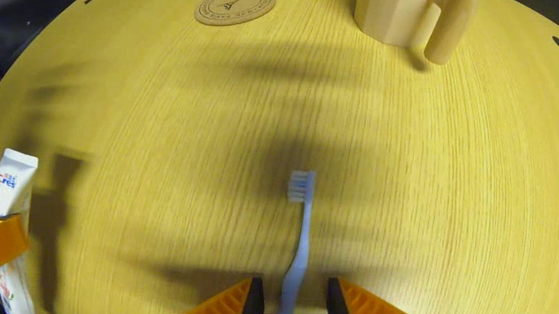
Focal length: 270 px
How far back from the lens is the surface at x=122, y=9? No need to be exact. approx. 27 cm
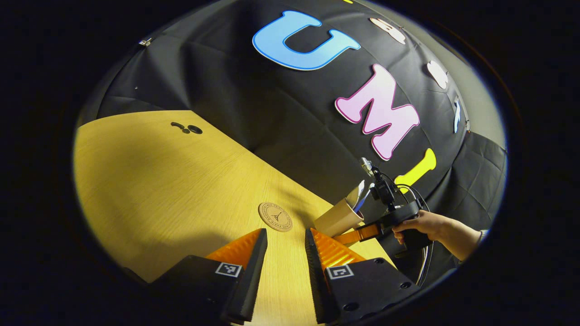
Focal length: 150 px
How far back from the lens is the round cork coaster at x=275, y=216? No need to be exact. approx. 30 cm
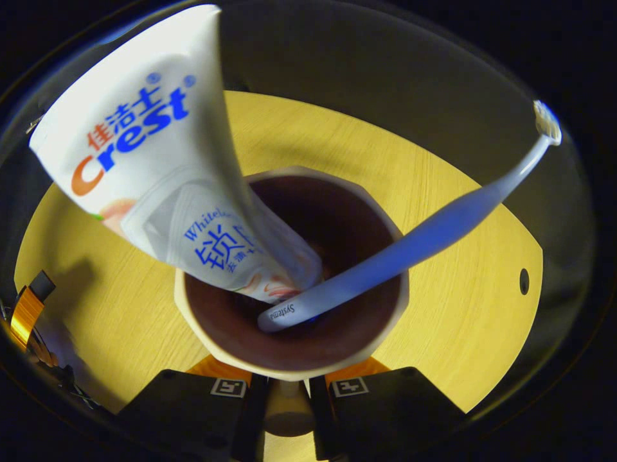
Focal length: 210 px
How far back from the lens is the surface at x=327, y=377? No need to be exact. approx. 7 cm
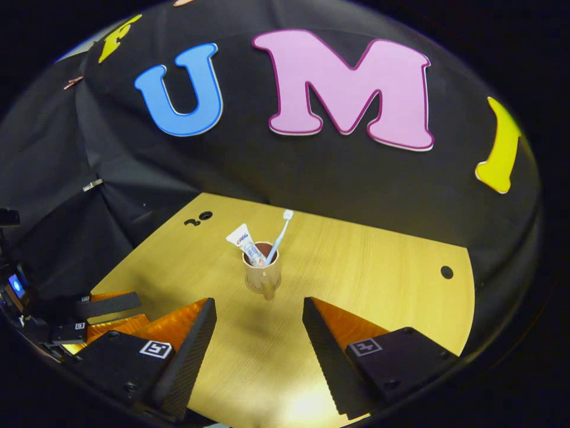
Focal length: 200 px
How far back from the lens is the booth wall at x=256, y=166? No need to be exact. approx. 51 cm
